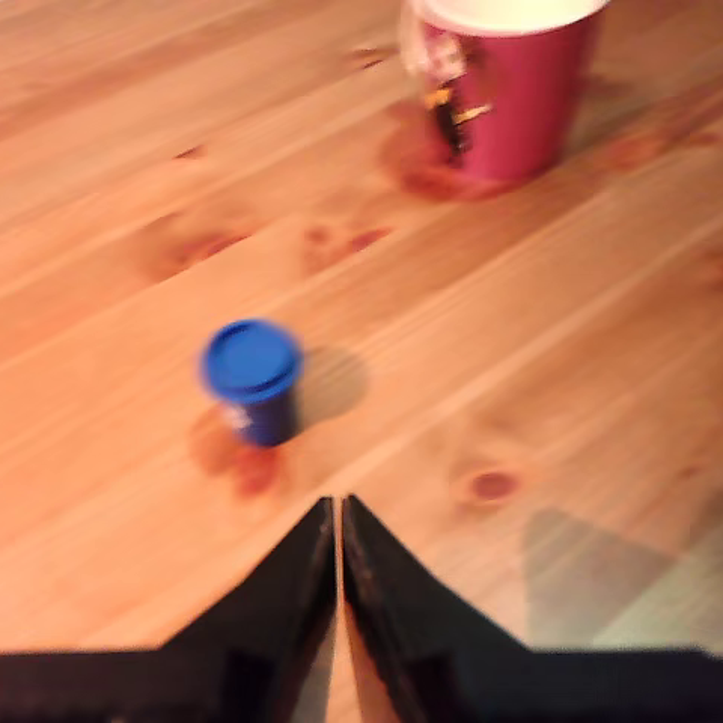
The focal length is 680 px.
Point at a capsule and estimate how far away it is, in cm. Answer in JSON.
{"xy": [252, 377], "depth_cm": 23.3}
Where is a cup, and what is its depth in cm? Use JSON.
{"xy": [503, 82], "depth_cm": 30.8}
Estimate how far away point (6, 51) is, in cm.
51.8
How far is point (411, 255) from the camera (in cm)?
32.6
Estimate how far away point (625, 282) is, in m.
0.300
